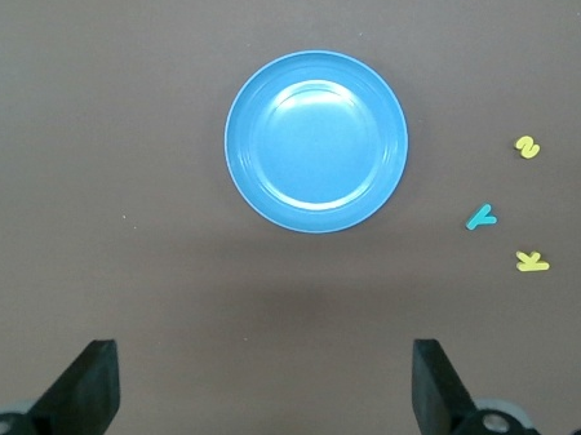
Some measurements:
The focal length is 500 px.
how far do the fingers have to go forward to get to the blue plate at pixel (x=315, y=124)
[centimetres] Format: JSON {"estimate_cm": 40.0}
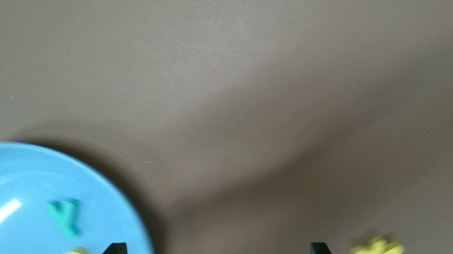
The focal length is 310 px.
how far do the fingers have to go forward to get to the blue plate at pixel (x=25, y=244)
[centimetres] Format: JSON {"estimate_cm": 8.9}
